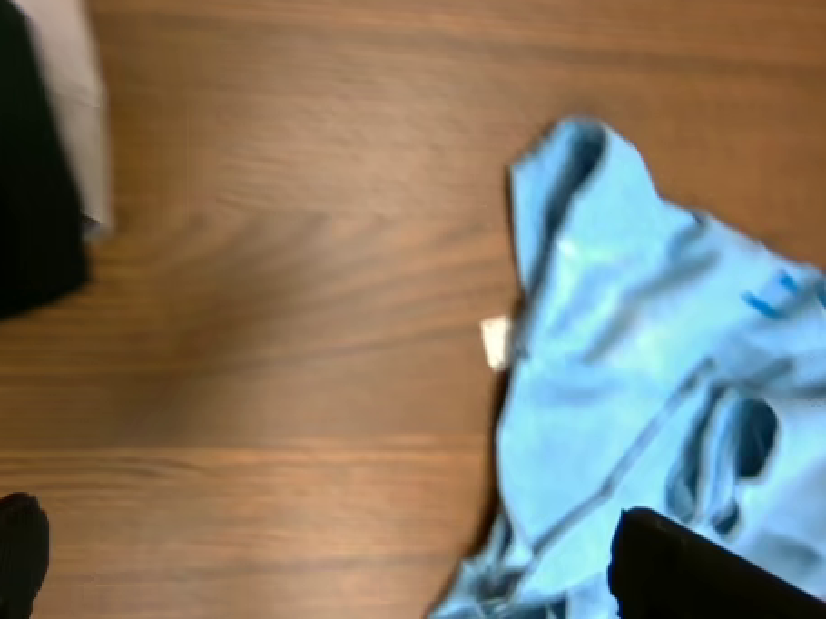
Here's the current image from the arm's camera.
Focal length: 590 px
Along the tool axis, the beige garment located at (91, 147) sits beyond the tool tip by 14.2 cm.
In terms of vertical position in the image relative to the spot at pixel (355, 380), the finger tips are further down.
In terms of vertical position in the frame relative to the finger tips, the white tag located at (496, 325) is further up.
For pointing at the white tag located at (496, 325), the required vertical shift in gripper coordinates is down.
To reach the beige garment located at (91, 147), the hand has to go left.
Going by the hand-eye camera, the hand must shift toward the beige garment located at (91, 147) up.
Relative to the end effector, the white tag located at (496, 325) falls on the right.
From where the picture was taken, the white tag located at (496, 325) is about 32.4 cm away.
